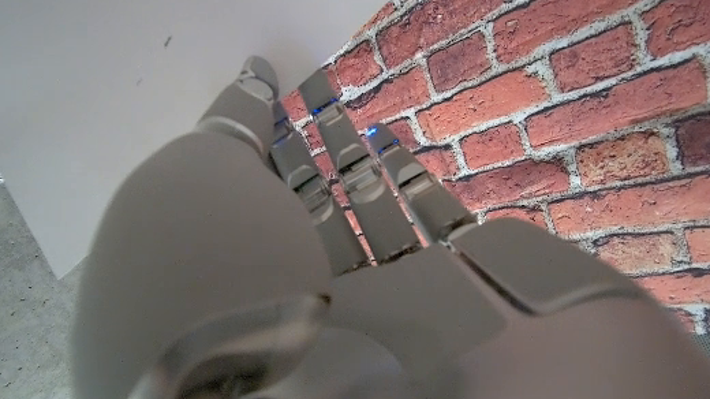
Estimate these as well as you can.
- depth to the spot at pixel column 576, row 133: 47.2 cm
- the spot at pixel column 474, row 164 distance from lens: 54.2 cm
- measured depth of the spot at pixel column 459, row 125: 51.8 cm
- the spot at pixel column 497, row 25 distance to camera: 44.2 cm
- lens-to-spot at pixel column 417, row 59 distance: 48.7 cm
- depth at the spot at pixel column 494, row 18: 43.9 cm
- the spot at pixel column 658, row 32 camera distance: 39.6 cm
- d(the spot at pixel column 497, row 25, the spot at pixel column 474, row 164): 19.5 cm
